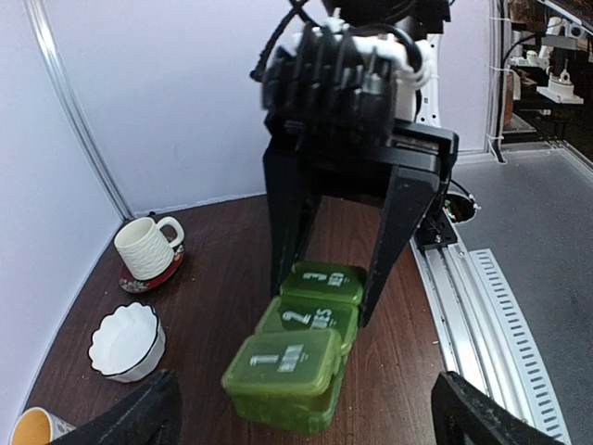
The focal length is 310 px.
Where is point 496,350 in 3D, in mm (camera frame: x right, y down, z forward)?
(239, 148, 321)

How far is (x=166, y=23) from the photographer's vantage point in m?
0.52

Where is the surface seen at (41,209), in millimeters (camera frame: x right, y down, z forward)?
(-589, -52, 525)

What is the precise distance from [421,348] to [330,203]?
1.176ft

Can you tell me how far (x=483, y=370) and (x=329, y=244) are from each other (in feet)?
1.06

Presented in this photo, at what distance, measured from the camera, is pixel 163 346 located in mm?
423

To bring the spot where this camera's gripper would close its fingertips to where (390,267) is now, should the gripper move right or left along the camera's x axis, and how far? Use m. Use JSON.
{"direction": "right", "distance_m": 0.038}

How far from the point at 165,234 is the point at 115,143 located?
1.038 feet

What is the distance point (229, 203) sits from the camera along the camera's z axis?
72.1 cm

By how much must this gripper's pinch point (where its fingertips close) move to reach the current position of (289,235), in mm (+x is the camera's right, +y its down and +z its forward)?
(-9, -51, 60)

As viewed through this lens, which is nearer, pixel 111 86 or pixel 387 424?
pixel 387 424

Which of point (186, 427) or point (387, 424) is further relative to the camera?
point (186, 427)

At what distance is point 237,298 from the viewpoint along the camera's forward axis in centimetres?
48.5

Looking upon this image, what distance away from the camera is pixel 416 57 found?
87 mm

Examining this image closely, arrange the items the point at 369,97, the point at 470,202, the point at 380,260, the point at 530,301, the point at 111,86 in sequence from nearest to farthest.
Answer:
the point at 369,97, the point at 380,260, the point at 530,301, the point at 470,202, the point at 111,86

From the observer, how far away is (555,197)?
502mm

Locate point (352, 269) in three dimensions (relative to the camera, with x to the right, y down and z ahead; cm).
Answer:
(2.4, 1.9, 15.6)

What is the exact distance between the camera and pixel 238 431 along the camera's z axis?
0.32 m

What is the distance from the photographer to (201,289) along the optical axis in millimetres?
516

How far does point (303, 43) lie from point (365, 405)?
0.36 m

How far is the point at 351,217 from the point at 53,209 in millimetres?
672

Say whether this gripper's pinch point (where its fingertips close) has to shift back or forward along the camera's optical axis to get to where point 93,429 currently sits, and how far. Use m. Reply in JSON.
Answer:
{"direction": "back", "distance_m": 0.040}

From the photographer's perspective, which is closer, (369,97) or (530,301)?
(369,97)

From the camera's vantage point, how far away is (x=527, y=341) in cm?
31.4

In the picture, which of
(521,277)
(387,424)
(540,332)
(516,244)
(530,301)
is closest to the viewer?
(387,424)

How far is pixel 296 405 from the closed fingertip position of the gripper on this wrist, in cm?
0.6

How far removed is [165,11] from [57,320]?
705mm
